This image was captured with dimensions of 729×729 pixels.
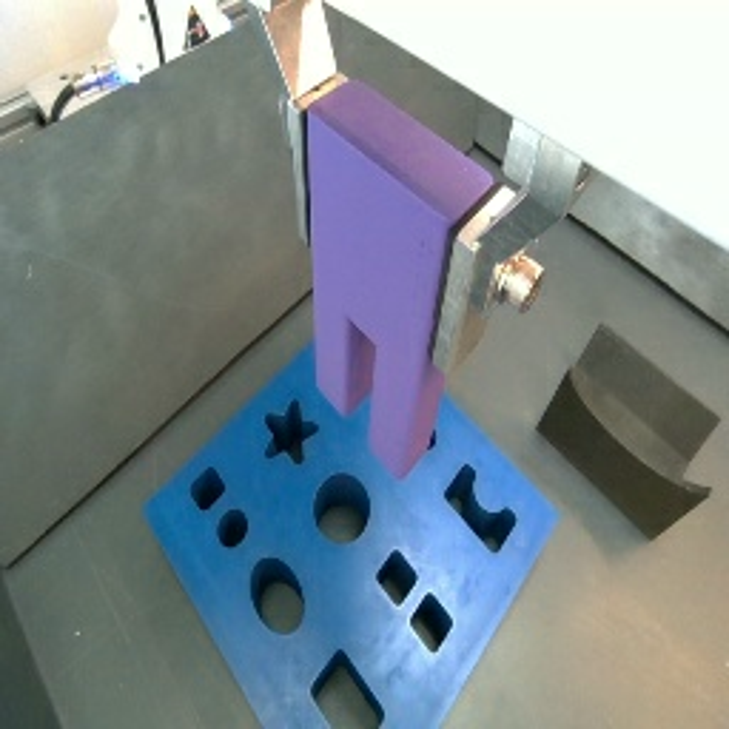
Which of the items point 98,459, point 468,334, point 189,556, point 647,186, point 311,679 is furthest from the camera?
point 98,459

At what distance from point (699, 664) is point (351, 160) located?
411mm

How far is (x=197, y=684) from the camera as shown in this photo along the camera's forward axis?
33.2 cm

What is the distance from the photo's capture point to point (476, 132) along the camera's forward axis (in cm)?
64.8

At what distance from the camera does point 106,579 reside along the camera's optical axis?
36.3 centimetres

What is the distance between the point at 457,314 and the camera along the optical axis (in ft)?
0.402

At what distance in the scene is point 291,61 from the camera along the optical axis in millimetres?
131

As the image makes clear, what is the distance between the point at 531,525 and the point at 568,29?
12.63 inches

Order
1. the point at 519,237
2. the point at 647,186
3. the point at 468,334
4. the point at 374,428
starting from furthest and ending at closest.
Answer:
1. the point at 374,428
2. the point at 468,334
3. the point at 519,237
4. the point at 647,186

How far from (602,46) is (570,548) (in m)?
0.385

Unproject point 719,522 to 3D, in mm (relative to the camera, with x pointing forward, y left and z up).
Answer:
(397, -326, -104)

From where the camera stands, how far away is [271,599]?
0.360m

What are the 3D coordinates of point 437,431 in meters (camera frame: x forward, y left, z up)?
(0.374, -0.068, -0.040)

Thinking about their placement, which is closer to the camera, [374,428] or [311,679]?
[374,428]

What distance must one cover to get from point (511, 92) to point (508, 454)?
1.241 ft

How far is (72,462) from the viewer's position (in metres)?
0.376

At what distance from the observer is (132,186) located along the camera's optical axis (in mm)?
369

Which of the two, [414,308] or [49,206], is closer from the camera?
[414,308]

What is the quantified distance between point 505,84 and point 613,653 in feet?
1.262

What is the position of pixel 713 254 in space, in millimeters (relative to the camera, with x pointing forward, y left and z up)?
(476, -386, 91)

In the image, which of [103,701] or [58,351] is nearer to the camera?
[103,701]

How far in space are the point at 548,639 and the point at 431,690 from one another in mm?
119

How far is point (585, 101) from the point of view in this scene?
0.225 ft
